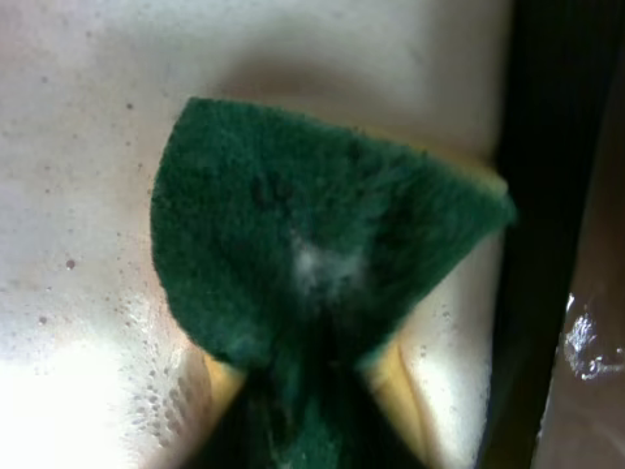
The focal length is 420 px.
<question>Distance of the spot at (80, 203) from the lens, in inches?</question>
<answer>4.0 inches.</answer>
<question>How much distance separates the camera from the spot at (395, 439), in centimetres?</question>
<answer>6.1 centimetres.</answer>
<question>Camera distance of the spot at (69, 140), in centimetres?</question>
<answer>9.7 centimetres.</answer>
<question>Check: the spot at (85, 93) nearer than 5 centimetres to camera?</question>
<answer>No.</answer>
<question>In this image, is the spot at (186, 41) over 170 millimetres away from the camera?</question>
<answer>No.</answer>
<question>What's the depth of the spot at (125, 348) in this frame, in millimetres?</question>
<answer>111 millimetres.</answer>
